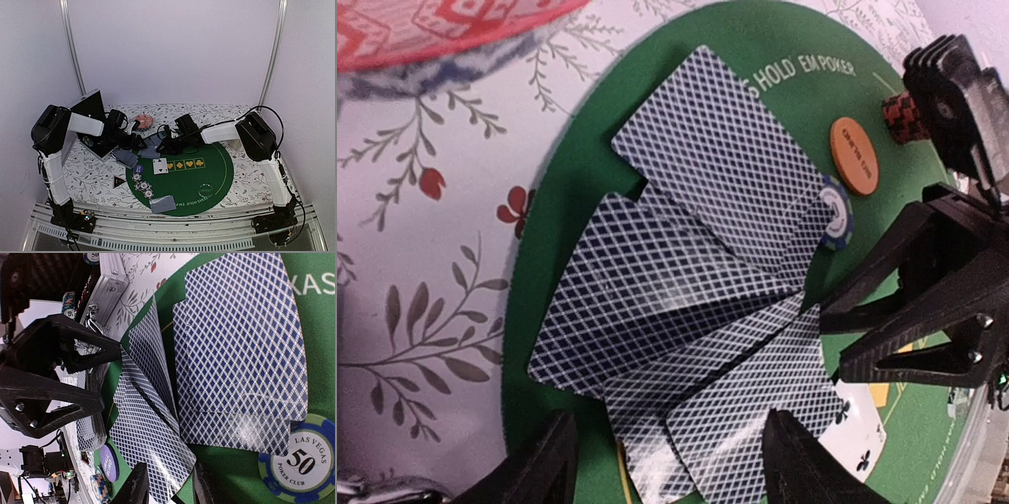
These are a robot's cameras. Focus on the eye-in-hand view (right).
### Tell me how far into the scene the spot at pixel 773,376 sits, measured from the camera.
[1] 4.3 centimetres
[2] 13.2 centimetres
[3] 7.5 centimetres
[2] 13.2 centimetres

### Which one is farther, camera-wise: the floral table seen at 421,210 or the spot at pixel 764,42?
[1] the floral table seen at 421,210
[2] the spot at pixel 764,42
[2] the spot at pixel 764,42

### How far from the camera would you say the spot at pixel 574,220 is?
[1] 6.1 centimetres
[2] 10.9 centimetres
[2] 10.9 centimetres

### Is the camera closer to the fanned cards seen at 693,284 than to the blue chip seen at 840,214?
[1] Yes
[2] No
[1] Yes

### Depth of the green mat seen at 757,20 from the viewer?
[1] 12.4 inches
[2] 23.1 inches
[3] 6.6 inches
[3] 6.6 inches

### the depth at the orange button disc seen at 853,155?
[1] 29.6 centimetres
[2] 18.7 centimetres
[2] 18.7 centimetres

